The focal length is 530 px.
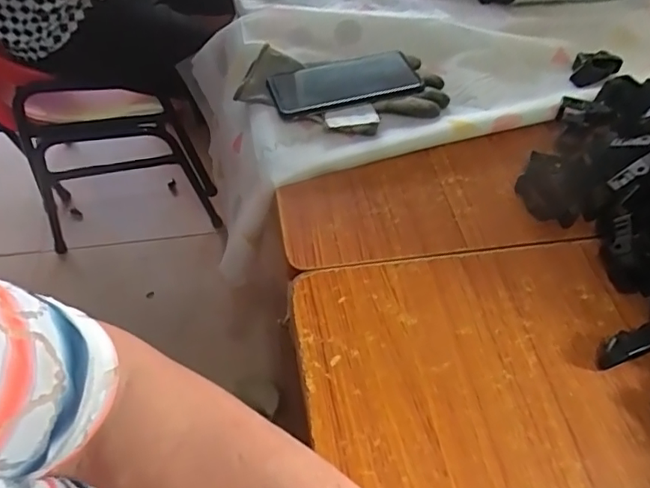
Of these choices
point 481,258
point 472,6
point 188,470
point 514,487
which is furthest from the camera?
point 472,6

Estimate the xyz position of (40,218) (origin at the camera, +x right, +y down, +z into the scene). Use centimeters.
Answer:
(-68.0, -6.2, 126.6)

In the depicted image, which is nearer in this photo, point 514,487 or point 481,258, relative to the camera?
point 514,487

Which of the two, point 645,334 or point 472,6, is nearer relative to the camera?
point 645,334

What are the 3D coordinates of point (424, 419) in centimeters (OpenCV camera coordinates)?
(7.1, 12.5, 37.7)

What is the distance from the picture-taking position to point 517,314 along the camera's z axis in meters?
0.43

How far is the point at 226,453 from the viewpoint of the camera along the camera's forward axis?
0.29 metres

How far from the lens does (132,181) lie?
1.23 m

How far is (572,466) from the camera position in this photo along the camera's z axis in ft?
1.19

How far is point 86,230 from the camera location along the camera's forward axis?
3.874 feet

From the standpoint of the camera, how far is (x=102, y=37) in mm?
831

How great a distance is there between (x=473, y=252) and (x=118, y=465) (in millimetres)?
321

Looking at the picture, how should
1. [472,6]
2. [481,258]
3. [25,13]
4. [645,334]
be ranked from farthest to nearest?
[25,13] → [472,6] → [481,258] → [645,334]

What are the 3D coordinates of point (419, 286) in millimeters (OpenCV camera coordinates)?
(80, 36, 446)

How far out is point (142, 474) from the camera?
0.29 meters

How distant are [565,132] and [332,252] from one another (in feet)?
0.92

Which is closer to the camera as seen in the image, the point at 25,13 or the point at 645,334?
the point at 645,334

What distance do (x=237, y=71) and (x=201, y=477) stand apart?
0.47 m

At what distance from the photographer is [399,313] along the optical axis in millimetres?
429

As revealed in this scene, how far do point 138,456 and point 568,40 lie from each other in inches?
25.60

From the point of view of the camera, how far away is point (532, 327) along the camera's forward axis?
1.385ft

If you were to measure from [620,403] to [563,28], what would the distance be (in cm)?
48.2

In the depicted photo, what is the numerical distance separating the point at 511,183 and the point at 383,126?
0.456 feet
